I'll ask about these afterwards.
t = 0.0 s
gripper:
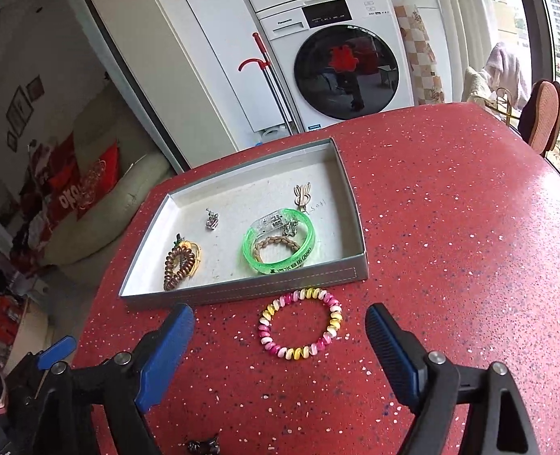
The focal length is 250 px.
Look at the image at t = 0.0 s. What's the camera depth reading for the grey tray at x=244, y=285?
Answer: 21.7 cm.
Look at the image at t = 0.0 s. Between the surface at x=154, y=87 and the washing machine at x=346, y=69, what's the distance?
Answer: 85.1 cm.
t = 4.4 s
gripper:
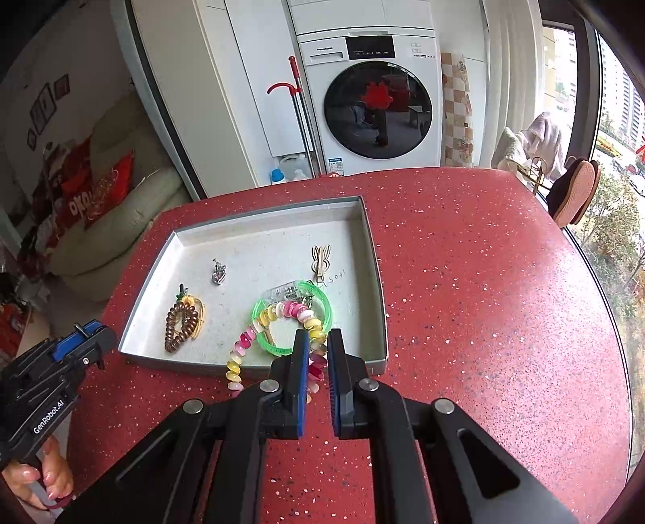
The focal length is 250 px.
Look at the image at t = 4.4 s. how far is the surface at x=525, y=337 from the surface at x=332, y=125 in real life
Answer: 112.5 cm.
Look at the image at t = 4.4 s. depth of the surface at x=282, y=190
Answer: 42.2 cm.
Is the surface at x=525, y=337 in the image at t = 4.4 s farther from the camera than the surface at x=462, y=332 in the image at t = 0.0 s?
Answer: Yes.
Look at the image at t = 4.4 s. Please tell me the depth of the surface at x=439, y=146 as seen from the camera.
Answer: 100.4 cm.
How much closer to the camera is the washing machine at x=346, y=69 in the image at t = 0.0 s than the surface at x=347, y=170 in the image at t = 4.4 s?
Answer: 21.3 cm.
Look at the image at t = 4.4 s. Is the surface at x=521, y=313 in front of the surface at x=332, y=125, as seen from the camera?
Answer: Yes.
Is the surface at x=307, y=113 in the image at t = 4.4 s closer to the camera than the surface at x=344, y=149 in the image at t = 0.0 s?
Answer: No.
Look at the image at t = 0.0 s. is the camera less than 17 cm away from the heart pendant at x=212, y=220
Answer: No.
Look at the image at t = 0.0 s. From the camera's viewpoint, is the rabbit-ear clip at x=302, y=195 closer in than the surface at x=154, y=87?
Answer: Yes.
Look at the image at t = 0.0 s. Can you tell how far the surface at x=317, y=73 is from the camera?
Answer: 100.1 cm.
